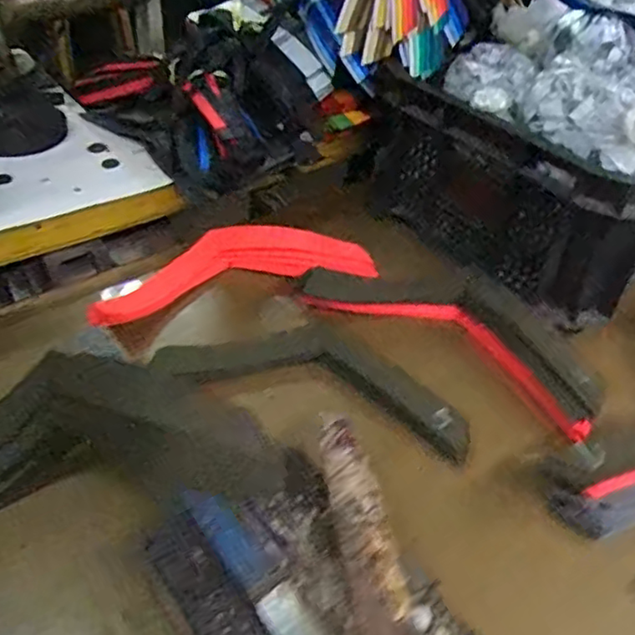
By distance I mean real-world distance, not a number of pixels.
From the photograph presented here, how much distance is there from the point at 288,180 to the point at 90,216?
0.266 meters

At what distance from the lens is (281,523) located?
492mm

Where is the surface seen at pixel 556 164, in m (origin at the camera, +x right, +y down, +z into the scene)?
(0.232, -0.149, 0.620)

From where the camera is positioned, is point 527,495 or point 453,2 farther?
point 453,2

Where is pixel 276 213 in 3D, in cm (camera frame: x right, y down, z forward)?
(-5.7, -14.6, 89.5)

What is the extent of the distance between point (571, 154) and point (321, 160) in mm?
371

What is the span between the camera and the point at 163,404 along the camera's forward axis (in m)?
0.544

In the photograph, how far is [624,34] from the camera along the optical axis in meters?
0.649

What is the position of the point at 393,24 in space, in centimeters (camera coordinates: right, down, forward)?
(8.6, -33.0, 72.1)

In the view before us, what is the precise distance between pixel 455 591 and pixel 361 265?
0.389m

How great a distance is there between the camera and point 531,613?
49.3 centimetres

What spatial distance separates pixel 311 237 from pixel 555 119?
0.324 meters

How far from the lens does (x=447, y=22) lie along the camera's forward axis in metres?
0.742

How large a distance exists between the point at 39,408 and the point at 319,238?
0.412m

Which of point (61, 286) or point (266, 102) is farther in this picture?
point (266, 102)

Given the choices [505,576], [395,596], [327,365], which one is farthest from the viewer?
[327,365]

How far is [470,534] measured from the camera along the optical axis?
1.771ft

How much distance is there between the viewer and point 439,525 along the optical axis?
0.547m

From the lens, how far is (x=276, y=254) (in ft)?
2.576

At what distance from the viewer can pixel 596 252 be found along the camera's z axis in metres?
0.643

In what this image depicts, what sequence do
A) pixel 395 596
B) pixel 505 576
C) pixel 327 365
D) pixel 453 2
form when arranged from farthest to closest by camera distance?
pixel 453 2, pixel 327 365, pixel 505 576, pixel 395 596

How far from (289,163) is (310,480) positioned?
503 millimetres

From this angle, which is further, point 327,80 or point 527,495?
point 327,80
